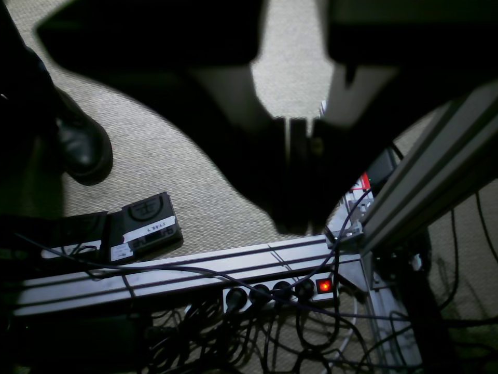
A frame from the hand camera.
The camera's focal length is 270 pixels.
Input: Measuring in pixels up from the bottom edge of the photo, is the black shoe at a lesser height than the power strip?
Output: no
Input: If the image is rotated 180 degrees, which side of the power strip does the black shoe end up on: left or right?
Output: right
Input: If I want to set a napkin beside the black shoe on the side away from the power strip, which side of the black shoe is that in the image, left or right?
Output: left
